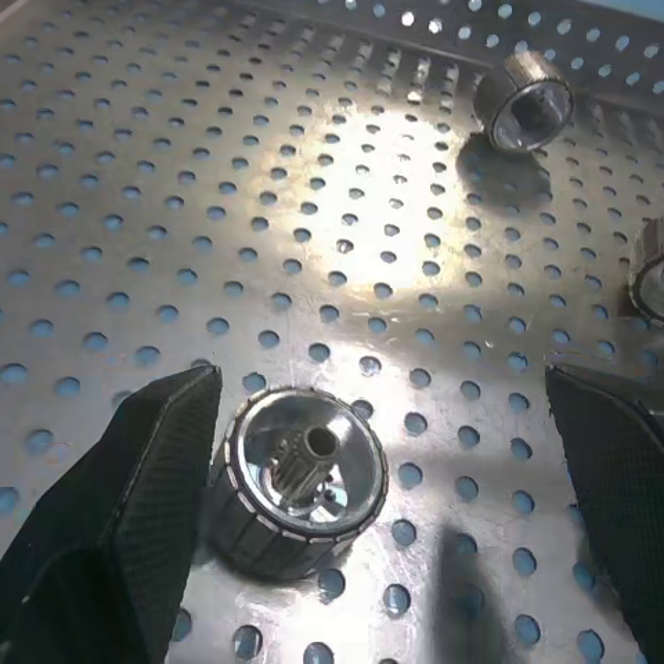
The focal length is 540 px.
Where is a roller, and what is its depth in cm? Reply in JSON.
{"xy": [295, 482], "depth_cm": 10.5}
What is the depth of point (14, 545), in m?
0.061
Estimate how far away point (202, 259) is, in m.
0.167
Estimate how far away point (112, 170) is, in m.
0.185
